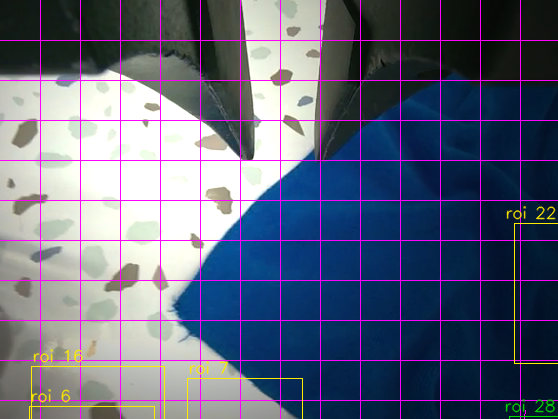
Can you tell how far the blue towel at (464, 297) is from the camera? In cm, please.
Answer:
roughly 22.5 centimeters
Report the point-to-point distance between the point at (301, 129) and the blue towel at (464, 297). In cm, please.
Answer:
roughly 13.9 centimeters
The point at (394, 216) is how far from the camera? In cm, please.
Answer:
roughly 23.9 centimeters
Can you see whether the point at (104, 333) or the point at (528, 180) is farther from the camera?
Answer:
the point at (528, 180)
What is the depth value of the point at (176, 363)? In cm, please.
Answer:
roughly 21.0 centimeters
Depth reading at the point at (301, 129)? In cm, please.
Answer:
roughly 26.0 centimeters
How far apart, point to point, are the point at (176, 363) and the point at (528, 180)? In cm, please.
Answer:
roughly 23.6 centimeters
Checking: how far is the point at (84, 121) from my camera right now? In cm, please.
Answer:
roughly 25.3 centimeters
